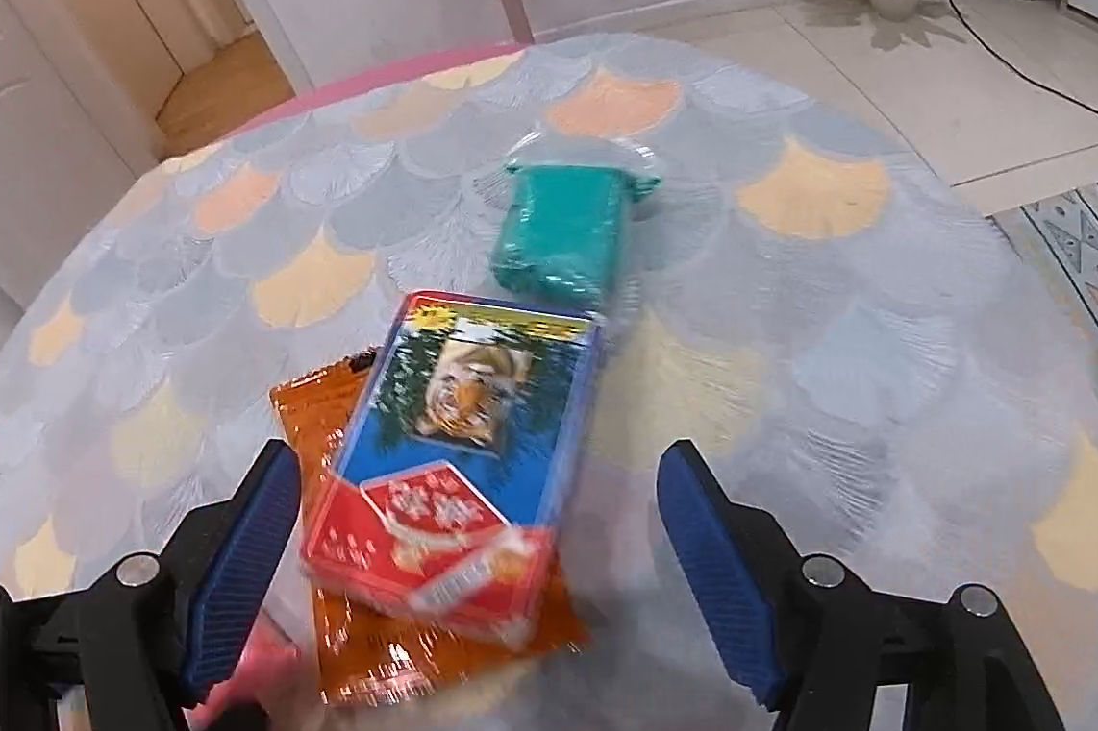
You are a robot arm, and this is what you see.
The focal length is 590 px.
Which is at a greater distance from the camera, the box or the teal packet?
teal packet
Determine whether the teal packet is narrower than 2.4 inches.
Yes
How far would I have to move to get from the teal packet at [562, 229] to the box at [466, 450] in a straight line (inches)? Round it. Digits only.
3
